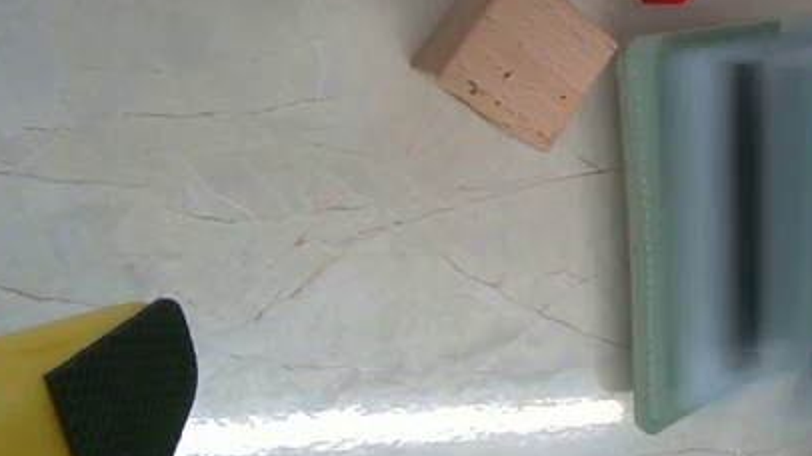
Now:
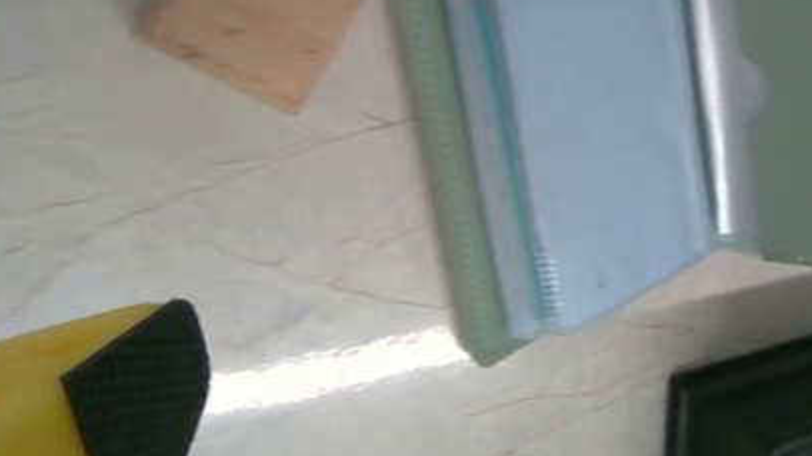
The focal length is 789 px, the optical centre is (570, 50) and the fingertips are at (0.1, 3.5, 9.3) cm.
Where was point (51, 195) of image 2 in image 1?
[332, 199]
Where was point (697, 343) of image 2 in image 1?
out of view
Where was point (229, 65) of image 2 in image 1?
[501, 102]
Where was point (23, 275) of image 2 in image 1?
[303, 264]
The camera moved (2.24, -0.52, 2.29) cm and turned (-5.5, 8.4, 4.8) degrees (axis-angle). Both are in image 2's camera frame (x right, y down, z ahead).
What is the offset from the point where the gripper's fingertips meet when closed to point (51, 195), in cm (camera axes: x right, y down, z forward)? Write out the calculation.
In image 1: (332, 199)
Lens distortion: small
With the camera's turn undone = (332, 199) rotated by (5.5, -8.4, -4.8) degrees = (215, 153)
Parallax in x = 215 - 51 = 164 px
Pixels from centre = 215 - 570 = -355 px
Depth = (focal length · move right - pixels from centre · move ahead) / parallax = (789 · 2.24 - (-355) · 2.29) / 164 = (1767.36 - (-812.95)) / 164 = 2580.31 / 164 = 15.7 cm
Right of the camera ≈ -10.5 cm
Down from the camera ≈ 2.9 cm
Offset = (right, down, depth) - fingertips = (-10.5, 2.9, 15.7) - (0.1, 3.5, 9.3) = (-10.6, -0.6, 6.4) cm
Is that point where the fingertips would close? no
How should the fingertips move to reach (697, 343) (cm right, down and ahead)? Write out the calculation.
In image 1: out of view, so can't triangulate
Depth by eye ≈ 24.8 cm
Right of the camera = (x - centre x) · depth / focal length = (697 - 570) · 24.8 / 789 = 4.0 cm
Down from the camera = (y - centre y) · depth / focal length = (343 - 50) · 24.8 / 789 = 9.2 cm
Offset = (right, down, depth) - fingertips = (4.0, 9.2, 24.8) - (0.1, 3.5, 9.3) = (3.9, 5.7, 15.5) cm
Is that point where the fingertips would close? no
